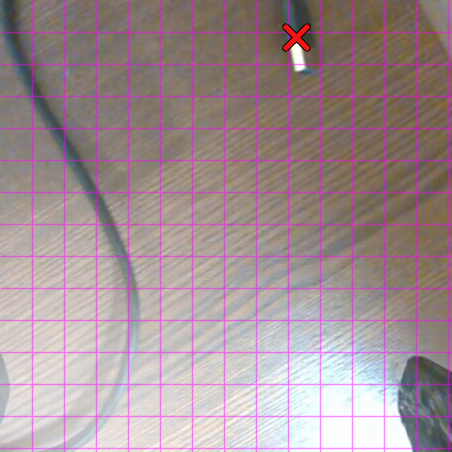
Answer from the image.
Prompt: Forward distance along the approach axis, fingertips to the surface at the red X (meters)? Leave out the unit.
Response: 0.12

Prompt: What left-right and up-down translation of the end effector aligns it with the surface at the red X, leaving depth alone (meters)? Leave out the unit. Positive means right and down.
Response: (0.04, -0.07)

